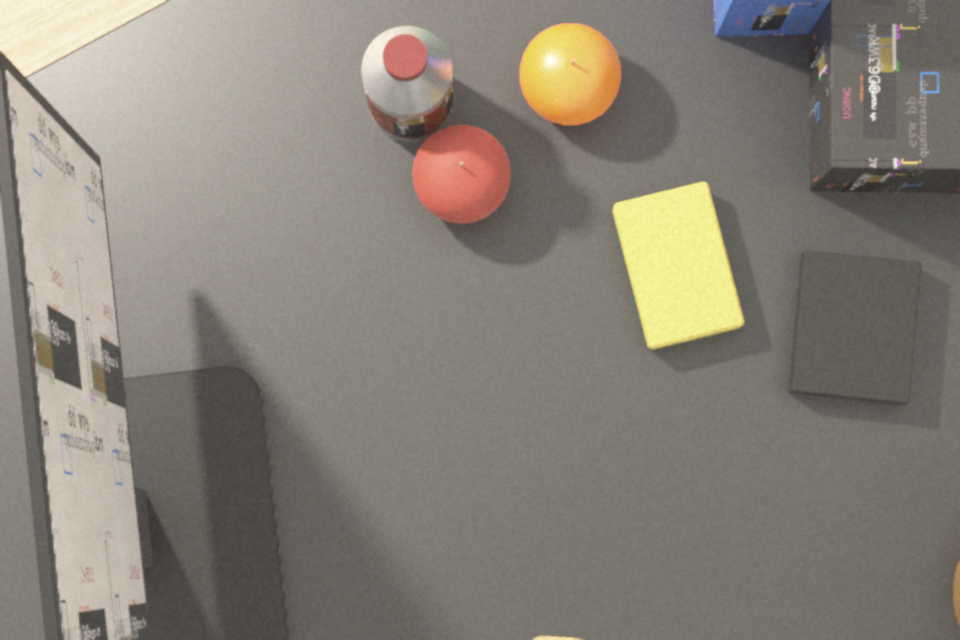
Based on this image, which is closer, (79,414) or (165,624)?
(79,414)

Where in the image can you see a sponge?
(677,266)

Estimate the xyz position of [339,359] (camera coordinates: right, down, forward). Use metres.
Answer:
(-0.103, 0.029, 1.559)

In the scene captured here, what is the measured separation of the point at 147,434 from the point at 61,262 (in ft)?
1.028

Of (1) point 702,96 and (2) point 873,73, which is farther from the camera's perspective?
(1) point 702,96

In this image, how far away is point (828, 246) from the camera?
1.570m

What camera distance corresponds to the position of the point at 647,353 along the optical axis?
1561 mm

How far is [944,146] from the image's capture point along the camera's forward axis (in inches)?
58.22

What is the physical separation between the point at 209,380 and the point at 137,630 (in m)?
0.241

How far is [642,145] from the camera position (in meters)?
1.578

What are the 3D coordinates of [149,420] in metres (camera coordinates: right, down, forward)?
(-0.239, 0.073, 1.544)

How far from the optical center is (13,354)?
5.115 ft

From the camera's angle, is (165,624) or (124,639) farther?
(165,624)

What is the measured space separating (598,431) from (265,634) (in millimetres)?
281

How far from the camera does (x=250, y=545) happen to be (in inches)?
60.40

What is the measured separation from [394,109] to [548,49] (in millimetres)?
126

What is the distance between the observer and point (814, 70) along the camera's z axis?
155.9 centimetres

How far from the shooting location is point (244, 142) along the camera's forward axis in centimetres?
157.7
